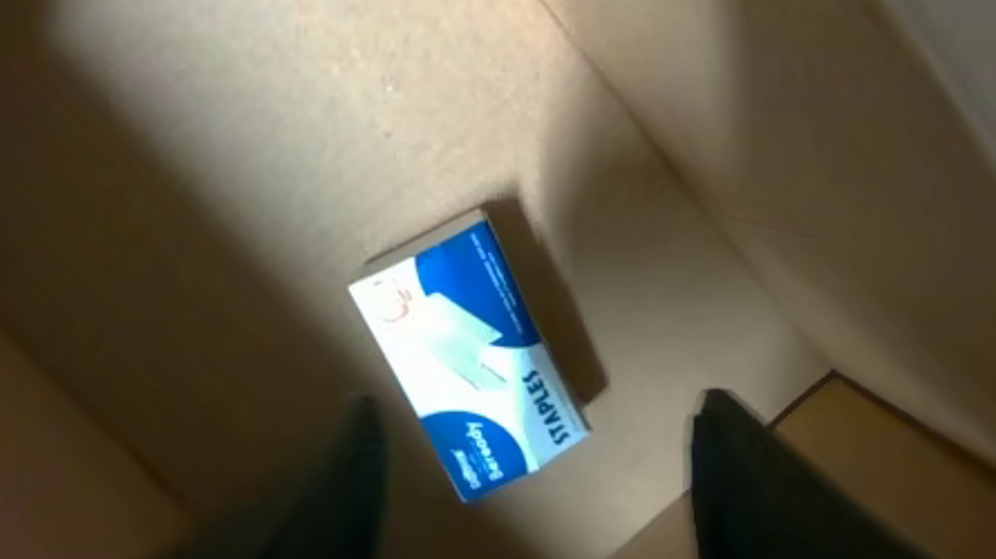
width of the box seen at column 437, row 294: 2.8cm.
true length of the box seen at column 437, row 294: 5.3cm.
